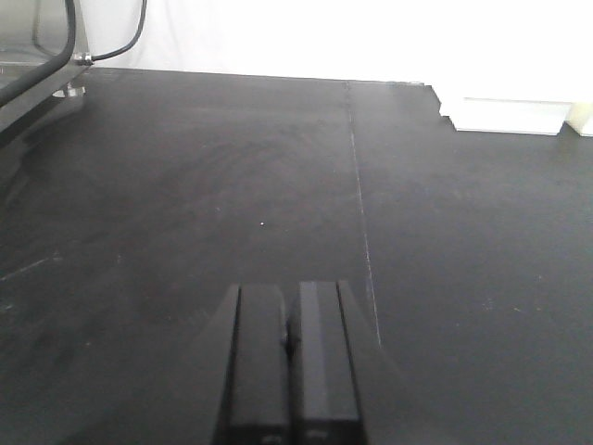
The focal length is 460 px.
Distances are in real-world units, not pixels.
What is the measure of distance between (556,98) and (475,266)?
1.000 ft

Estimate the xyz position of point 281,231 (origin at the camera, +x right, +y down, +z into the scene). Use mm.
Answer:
(-5, 26, 404)

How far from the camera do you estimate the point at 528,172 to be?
509 millimetres

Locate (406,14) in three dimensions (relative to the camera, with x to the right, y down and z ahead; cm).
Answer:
(18.9, -29.8, 72.8)

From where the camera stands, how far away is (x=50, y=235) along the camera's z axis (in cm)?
38.9

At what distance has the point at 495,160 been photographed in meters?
0.532

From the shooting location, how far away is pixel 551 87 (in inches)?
21.92

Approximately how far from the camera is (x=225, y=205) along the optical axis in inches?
17.19

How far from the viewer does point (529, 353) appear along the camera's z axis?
0.980 feet

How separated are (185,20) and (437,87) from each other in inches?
16.62

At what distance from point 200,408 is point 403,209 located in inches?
15.48

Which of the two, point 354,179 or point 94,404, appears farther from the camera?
point 354,179

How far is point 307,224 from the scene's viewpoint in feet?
1.356

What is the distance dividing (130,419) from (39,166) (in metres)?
0.494

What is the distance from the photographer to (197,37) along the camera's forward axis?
30.31 inches

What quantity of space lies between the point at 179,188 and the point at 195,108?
8.83 inches

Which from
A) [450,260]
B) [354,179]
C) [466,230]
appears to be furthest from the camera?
[354,179]

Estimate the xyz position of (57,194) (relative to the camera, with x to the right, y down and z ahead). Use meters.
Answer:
(-0.223, -0.007, 0.446)

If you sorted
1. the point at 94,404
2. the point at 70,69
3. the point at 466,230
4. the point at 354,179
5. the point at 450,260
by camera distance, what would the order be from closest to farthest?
the point at 94,404 → the point at 450,260 → the point at 466,230 → the point at 354,179 → the point at 70,69

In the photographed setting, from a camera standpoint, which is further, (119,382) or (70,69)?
(70,69)

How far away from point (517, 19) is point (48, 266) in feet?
2.400

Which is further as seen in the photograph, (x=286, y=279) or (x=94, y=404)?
(x=286, y=279)

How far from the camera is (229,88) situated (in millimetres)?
725
